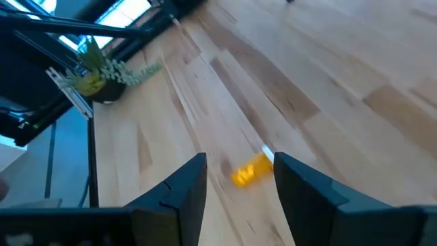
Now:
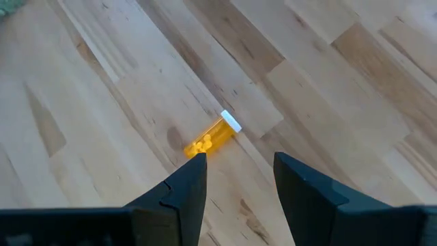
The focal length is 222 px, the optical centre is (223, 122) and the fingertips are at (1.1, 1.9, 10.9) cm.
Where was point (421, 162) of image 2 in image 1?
out of view
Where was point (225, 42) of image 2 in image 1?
[274, 99]
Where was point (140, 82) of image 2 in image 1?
[209, 125]
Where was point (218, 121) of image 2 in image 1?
[260, 155]
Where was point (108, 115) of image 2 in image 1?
[183, 147]
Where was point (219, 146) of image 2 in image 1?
[259, 176]
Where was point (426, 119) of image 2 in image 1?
out of view
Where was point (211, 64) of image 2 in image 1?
[261, 114]
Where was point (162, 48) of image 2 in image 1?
[228, 103]
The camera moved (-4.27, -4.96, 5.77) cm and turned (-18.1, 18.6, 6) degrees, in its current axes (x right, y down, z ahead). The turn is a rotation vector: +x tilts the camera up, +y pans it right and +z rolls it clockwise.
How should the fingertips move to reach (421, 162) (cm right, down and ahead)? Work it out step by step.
Match in image 1: out of view, so can't triangulate
Depth by eye ~ 20.6 cm
Right of the camera ~ 18.7 cm
Down from the camera ~ 3.8 cm
Offset = (right, down, depth) - fingertips = (18.7, 3.8, 20.6) - (1.1, 1.9, 10.9) = (17.6, 1.9, 9.7) cm
Would closing now pinch that exact spot? no
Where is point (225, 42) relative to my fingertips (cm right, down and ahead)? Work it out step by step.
Match in image 1: (274, 99)
Lens distortion: small
Corrected for the turn = (274, 99) rotated by (18.1, -18.6, -6) degrees = (195, 22)
Parallax in x = 195 - 225 = -30 px
Pixels from centre = 195 - 223 = -28 px
Depth = (focal length * move right - pixels from centre * move ahead) / parallax = (222 * (-4.27) - (-28) * 5.77) / (-30) = (-947.94 - (-161.56)) / (-30) = -786.38 / (-30) = 26.2 cm
Right of the camera = (x - centre x) * depth / focal length = (225 - 223) * 26.2 / 222 = 0.2 cm
Down from the camera = (y - centre y) * depth / focal length = (42 - 122) * 26.2 / 222 = -9.4 cm
Offset = (right, down, depth) - fingertips = (0.2, -9.4, 26.2) - (1.1, 1.9, 10.9) = (-0.9, -11.3, 15.3) cm
Would closing now pinch that exact spot? no
